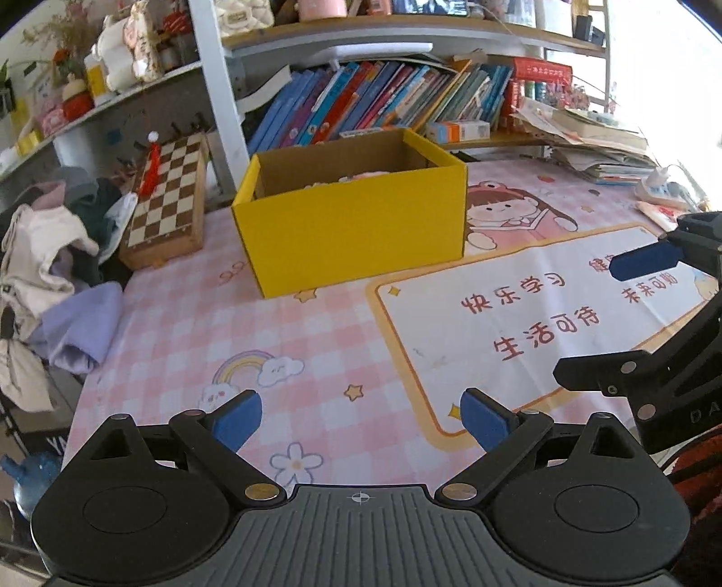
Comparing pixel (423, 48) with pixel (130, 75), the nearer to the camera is pixel (130, 75).
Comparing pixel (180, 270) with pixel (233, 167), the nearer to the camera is pixel (180, 270).
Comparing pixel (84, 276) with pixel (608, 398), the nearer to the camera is pixel (608, 398).
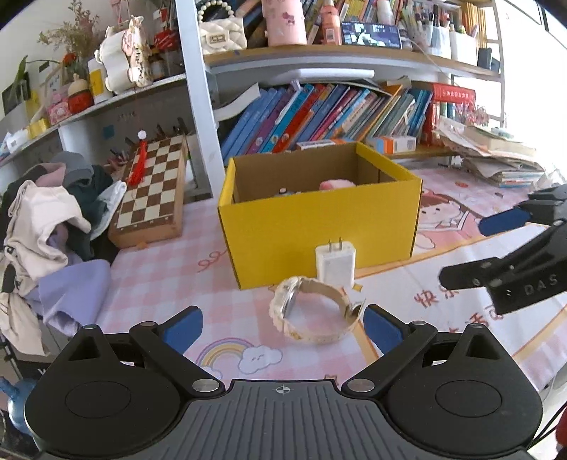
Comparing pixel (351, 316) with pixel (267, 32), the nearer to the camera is pixel (351, 316).
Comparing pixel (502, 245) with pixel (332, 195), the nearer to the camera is pixel (332, 195).
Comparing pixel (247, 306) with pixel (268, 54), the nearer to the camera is pixel (247, 306).
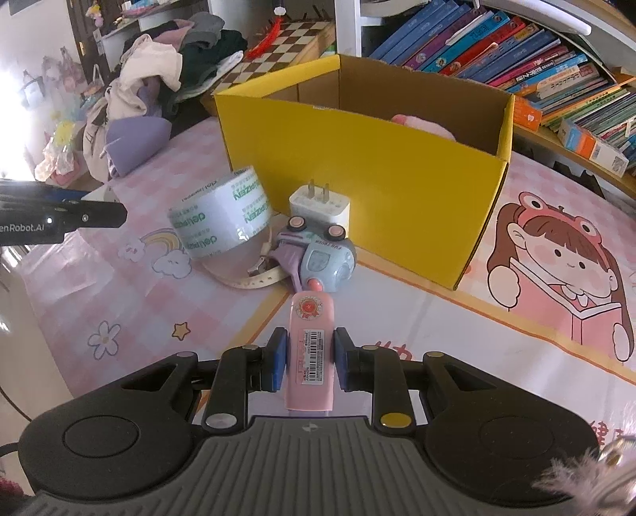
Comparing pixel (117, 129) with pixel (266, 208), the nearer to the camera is pixel (266, 208).
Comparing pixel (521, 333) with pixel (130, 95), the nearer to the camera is pixel (521, 333).
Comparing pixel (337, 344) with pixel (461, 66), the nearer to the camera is pixel (337, 344).
